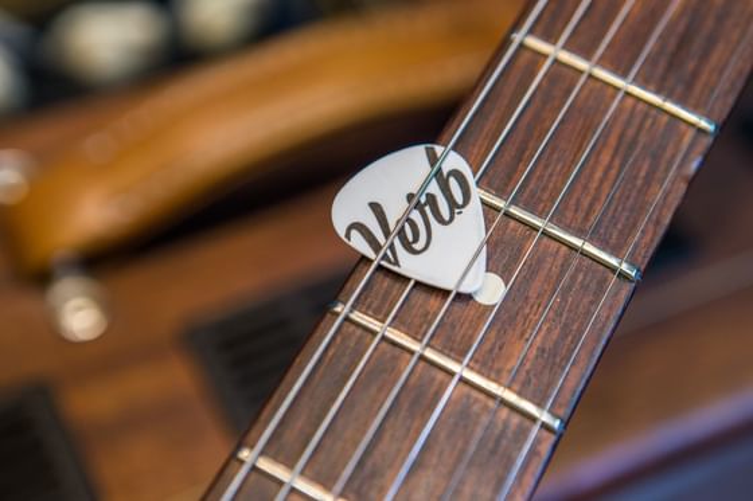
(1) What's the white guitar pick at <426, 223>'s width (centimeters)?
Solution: Roughly 2.4 centimeters
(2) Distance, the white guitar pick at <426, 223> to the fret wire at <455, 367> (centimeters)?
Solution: Roughly 2.7 centimeters
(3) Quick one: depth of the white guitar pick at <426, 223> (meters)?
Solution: Roughly 0.275 meters
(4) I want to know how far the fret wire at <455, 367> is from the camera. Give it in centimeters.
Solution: Roughly 26.7 centimeters
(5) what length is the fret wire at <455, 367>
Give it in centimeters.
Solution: Roughly 4.5 centimeters
